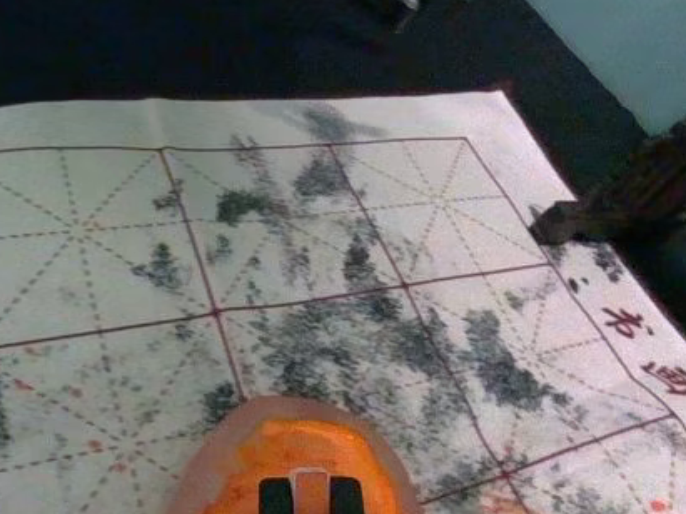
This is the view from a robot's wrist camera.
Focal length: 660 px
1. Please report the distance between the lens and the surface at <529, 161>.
~431 mm
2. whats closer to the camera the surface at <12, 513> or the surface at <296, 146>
the surface at <12, 513>
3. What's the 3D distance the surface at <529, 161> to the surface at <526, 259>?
~87 mm
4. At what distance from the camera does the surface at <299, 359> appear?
~281 mm
